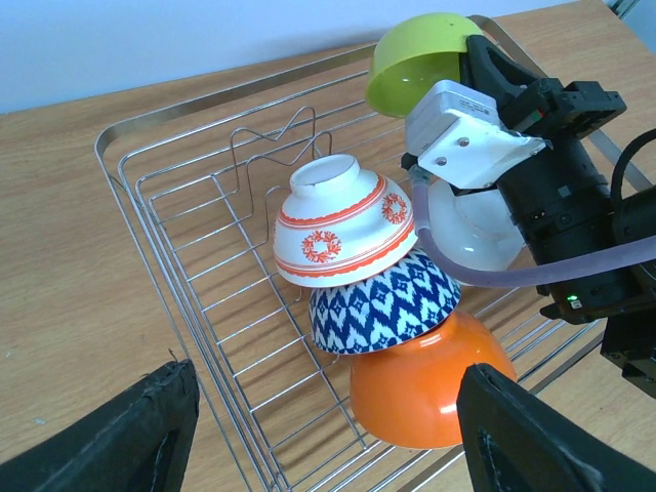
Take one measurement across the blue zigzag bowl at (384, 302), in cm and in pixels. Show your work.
Physical span ≈ 4.5 cm
Edges: (372, 277), (398, 344)
Span in the image = √((398 − 372)² + (344 − 277)²) = 72 px
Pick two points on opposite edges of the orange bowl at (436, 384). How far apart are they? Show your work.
Physical span ≈ 10.9 cm
Edges: (358, 421), (506, 355)
Span in the image = √((506 − 358)² + (421 − 355)²) = 162 px
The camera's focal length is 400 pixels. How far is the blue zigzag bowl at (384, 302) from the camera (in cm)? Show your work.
Depth = focal length × physical span ÷ span in the image = 400 × 4.5 ÷ 72 = 25.0 cm
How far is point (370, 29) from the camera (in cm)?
51.7
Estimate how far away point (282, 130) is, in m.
0.449
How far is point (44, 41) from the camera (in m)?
0.365
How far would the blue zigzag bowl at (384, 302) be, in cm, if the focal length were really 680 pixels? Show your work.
Depth = focal length × physical span ÷ span in the image = 680 × 4.5 ÷ 72 = 42.5 cm
